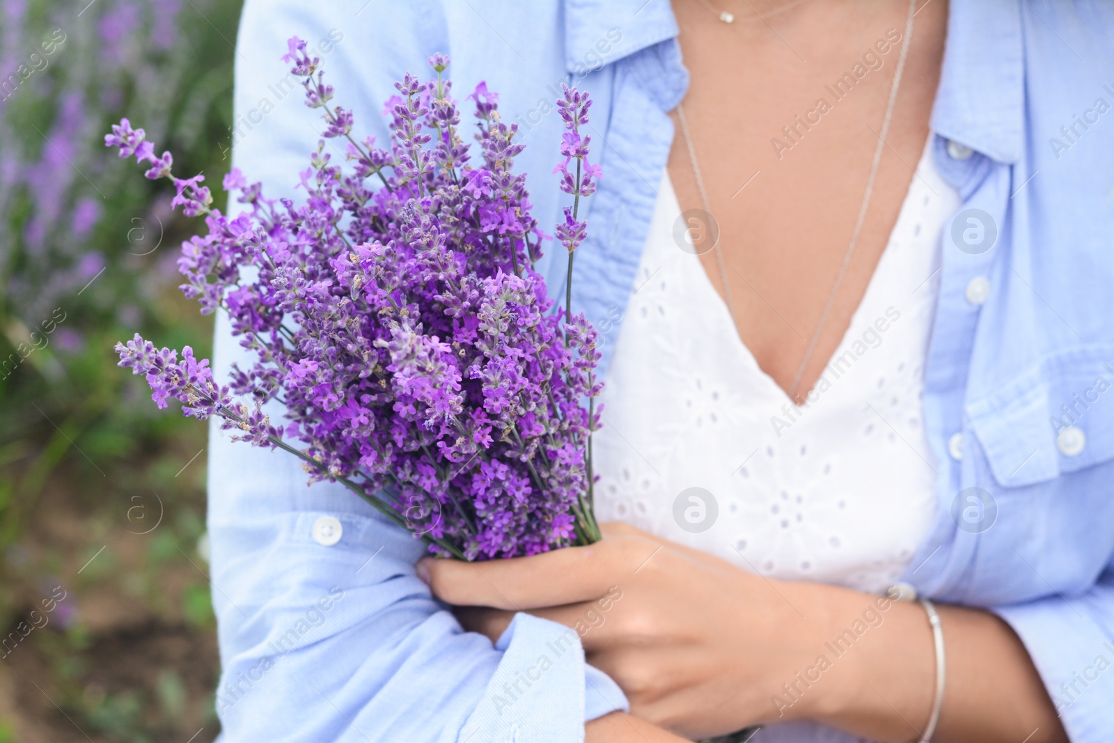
Q1. Could you tell me the width of the bouquet of lavender?
(A) 0.087m
(B) 0.056m
(C) 0.214m
(D) 0.137m
A1. C

Q2. Give the depth of the bouquet of lavender relative to the camera.
(A) 0.175m
(B) 0.820m
(C) 0.379m
A2. C

